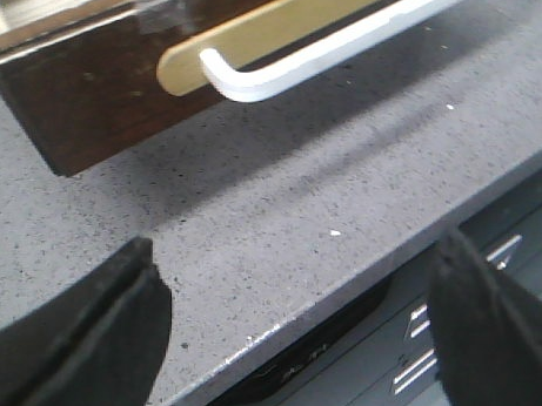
Pixel column 287, row 234 sits 37.7 centimetres from the camera.
The actual distance between pixel column 51, row 347 and pixel column 329, row 113 is close to 36.6 centimetres.
Relative to the camera, pixel column 327, row 173 sits at a depth of 39.9 centimetres.
In the comparison between pixel column 51, row 347 and pixel column 332, row 89, the closer to the camera is pixel column 51, row 347.
